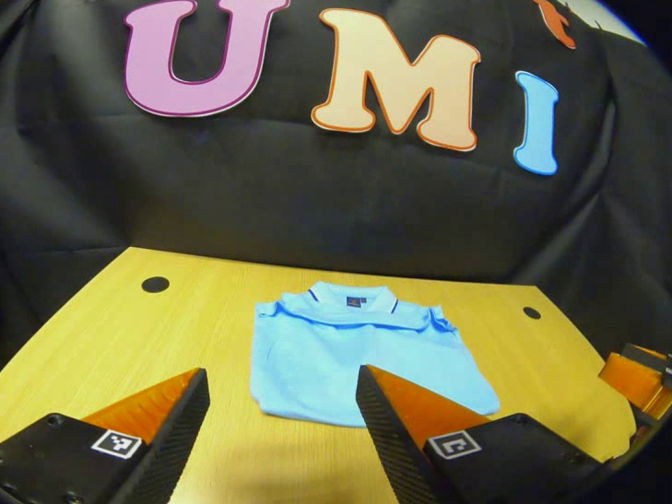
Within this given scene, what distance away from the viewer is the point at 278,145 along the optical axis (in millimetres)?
483

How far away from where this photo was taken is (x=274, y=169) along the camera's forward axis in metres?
0.506

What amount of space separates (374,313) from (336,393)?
0.191 metres

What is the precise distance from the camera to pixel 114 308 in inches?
14.60

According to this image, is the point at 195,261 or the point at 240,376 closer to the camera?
the point at 240,376

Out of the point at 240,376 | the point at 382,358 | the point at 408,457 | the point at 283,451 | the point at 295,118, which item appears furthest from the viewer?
the point at 295,118

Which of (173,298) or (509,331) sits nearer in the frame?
(173,298)

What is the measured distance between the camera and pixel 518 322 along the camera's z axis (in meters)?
0.530

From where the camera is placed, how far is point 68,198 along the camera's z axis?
0.442 m

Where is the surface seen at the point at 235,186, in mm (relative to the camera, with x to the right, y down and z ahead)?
(-183, -139, 512)

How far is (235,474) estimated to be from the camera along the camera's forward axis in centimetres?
20.0

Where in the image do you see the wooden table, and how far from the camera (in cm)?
[103, 347], 29.3 cm

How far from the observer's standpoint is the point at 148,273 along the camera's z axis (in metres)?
0.479

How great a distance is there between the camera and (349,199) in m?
0.551

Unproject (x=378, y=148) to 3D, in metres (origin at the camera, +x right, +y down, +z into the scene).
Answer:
(0.083, -0.212, 0.506)

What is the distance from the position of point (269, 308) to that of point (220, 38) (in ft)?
1.798

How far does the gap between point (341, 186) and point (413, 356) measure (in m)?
0.353

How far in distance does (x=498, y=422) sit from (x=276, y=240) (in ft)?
1.769

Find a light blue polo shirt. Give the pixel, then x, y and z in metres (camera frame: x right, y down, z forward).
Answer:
(343, 357), at (0.014, 0.165, 0.387)
